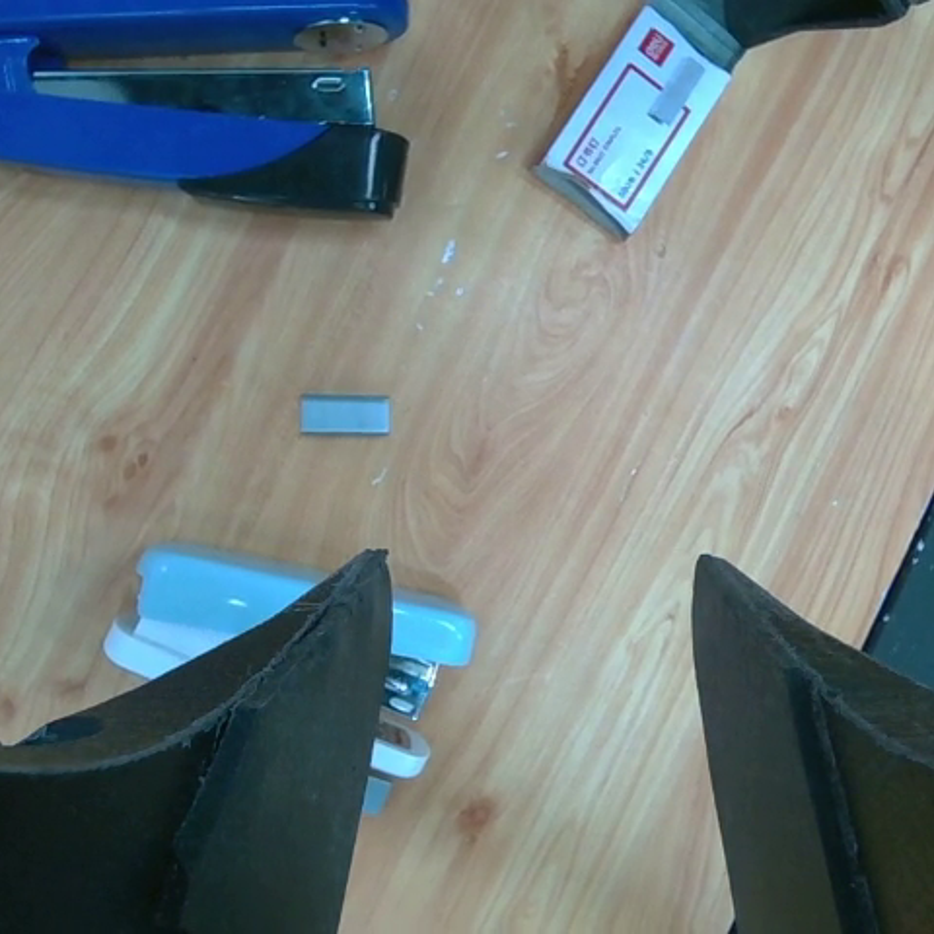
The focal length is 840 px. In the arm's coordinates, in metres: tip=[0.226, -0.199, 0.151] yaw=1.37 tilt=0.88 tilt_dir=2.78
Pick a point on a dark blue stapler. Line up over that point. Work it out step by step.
Dark blue stapler: pixel (244, 135)
Going straight down, the gripper lands at: (460, 511)
Error right in the image ~ -0.067 m
Error up in the image ~ 0.111 m
Image right, in the arm's axes = (cos(yaw), sin(yaw)) = (cos(1.37), sin(1.37)) = (0.199, 0.980)
Image up, in the arm's axes = (-sin(yaw), cos(yaw)) = (-0.980, 0.199)
Move = error right * image right + error up * image up = -0.067 * (0.199, 0.980) + 0.111 * (-0.980, 0.199) = (-0.122, -0.044) m
Goal = tip + move = (0.226, -0.199) + (-0.122, -0.044) = (0.104, -0.243) m
Distance to move = sqrt((-0.122)**2 + (-0.044)**2) = 0.130 m
Lined up already (within 0.02 m)? 0.130 >= 0.02, so no
